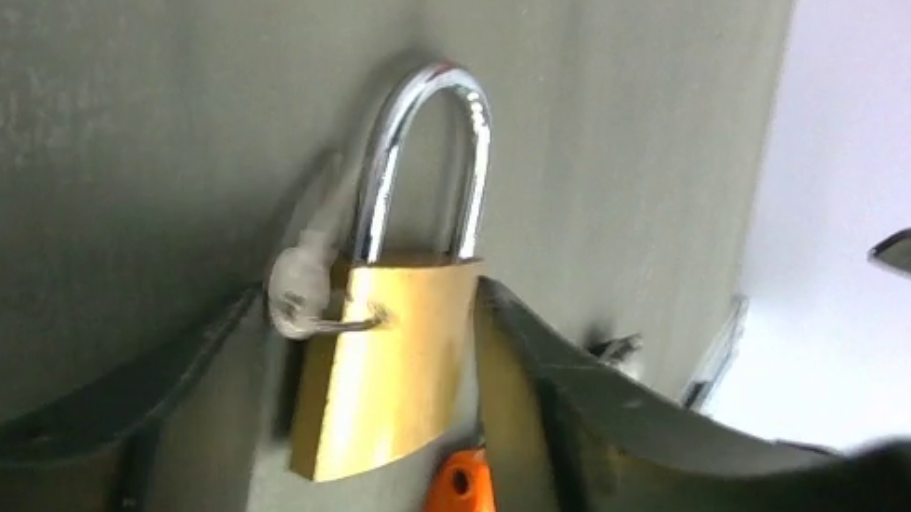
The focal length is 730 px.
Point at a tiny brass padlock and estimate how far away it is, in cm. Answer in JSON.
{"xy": [379, 386], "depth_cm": 17.1}
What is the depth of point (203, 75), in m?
0.130
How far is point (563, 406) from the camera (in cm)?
8.3
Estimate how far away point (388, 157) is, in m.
0.166
